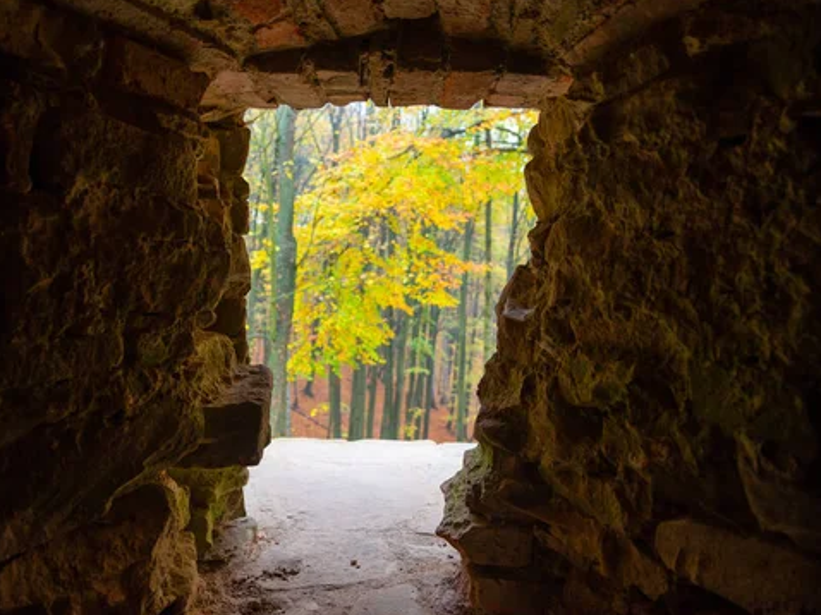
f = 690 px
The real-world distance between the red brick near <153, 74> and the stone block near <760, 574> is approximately 122.9 centimetres.
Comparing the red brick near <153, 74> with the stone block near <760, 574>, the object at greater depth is the red brick.
